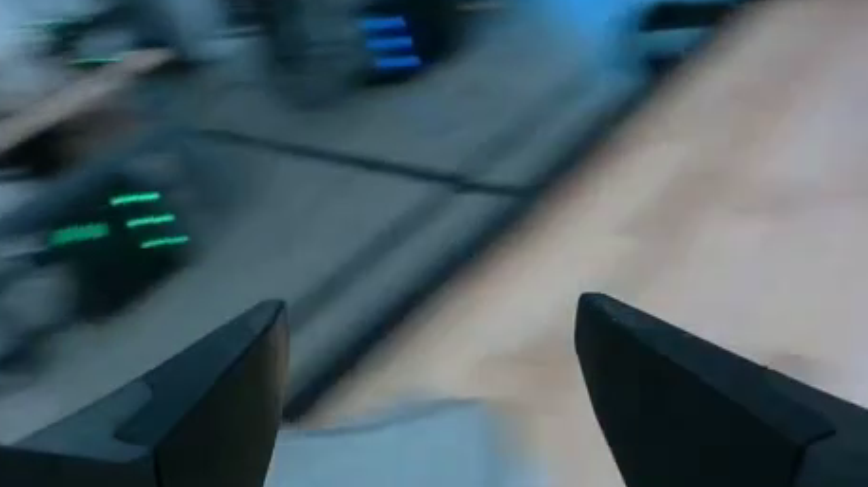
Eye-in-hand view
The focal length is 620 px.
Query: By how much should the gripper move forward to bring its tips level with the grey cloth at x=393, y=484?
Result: The grey cloth at x=393, y=484: 15.5 cm.
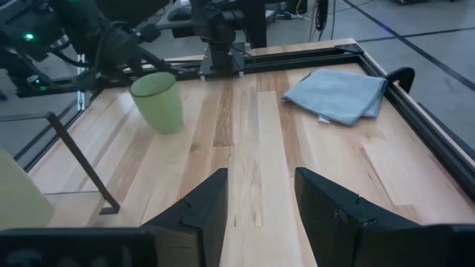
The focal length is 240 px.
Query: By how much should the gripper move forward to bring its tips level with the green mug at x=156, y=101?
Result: The green mug at x=156, y=101: 34.5 cm.
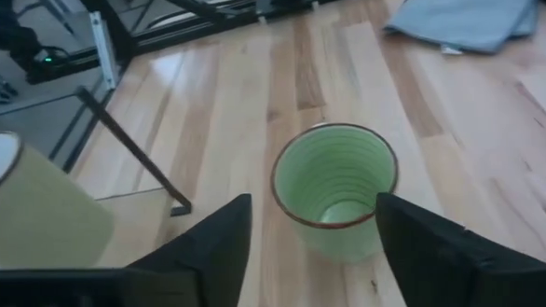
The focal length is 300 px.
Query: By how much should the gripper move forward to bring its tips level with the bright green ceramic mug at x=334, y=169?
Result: The bright green ceramic mug at x=334, y=169: 14.6 cm.
